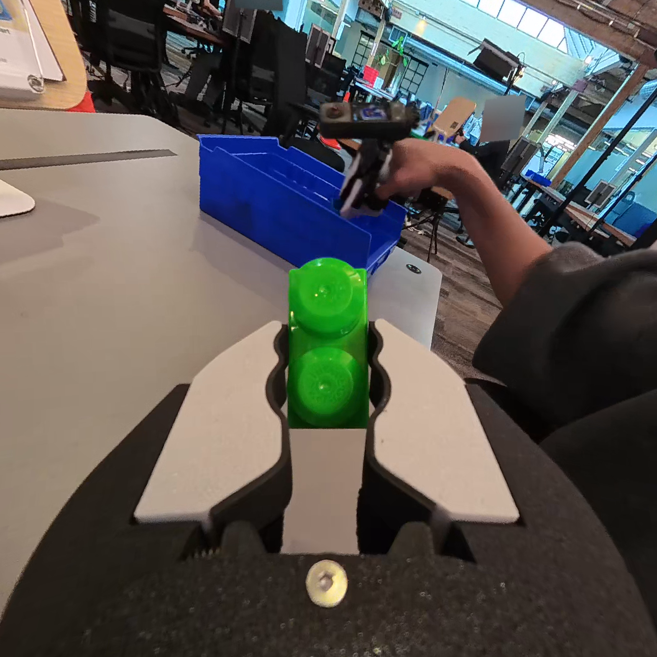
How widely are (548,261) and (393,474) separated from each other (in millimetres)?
390

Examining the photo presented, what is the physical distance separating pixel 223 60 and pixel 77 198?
3.596m

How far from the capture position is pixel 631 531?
0.813 feet

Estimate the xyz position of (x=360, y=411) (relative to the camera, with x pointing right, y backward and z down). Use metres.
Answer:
(0.012, -0.120, 0.030)

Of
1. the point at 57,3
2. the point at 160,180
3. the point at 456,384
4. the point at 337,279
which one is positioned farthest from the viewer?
the point at 160,180

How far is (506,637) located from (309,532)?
21.7 centimetres

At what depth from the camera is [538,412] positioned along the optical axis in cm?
37.0

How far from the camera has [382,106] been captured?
1.486 ft

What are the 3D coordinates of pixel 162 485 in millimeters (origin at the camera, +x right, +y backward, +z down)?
(-33, -65, 31)

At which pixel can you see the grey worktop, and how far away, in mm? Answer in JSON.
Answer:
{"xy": [60, 317], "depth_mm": 293}

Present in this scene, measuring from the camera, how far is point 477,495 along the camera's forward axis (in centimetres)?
6.3

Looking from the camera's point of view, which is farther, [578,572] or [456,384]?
[456,384]

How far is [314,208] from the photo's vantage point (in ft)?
1.476

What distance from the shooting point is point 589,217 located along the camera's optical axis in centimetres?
310.2

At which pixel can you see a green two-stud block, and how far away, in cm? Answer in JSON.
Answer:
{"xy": [326, 347], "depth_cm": 11.9}

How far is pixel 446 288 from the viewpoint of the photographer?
2682mm

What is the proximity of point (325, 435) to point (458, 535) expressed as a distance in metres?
0.249

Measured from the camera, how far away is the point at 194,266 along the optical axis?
0.422 m

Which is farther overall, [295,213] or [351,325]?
[295,213]
